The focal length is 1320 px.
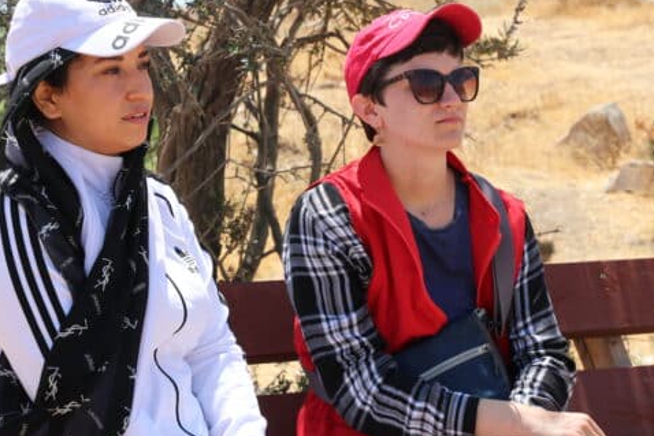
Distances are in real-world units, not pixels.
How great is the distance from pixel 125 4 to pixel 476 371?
1183mm

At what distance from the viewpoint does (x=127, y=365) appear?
263 cm

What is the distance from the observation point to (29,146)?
2682 millimetres

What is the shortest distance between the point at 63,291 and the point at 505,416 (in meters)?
1.04

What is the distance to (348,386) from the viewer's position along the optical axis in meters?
3.06

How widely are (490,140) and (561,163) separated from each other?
1225 mm

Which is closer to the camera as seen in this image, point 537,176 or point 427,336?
point 427,336

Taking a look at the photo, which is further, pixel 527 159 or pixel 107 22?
pixel 527 159

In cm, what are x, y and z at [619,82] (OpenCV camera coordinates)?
(370, -172, 1688)

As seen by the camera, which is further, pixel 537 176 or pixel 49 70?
pixel 537 176

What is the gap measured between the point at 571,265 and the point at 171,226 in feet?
5.44

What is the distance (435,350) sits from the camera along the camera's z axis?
10.3 feet

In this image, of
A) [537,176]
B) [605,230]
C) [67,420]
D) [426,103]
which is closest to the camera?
[67,420]

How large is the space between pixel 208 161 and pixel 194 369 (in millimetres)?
2380

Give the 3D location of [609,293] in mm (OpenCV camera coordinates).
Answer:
(889, 236, 4218)

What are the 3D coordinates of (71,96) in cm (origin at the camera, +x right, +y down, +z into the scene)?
(-53, -25, 275)

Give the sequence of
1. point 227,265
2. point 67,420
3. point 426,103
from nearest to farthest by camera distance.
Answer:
1. point 67,420
2. point 426,103
3. point 227,265

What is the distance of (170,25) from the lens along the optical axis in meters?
2.80

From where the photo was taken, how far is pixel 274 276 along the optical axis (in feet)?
28.3

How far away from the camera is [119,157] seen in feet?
9.29

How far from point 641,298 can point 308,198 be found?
153 centimetres

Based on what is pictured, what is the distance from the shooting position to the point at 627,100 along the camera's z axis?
1536 cm

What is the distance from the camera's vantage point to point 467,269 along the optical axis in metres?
3.23
